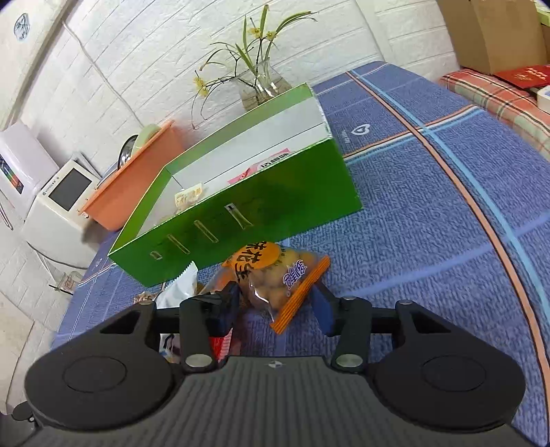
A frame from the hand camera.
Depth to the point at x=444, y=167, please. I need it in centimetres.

18.0 centimetres

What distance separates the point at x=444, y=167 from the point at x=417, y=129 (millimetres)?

76 millimetres

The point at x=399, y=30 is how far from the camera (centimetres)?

43.2 centimetres

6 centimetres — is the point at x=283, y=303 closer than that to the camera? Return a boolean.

false

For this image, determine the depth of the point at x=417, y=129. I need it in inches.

9.2 inches

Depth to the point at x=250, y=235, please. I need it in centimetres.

22.3 centimetres

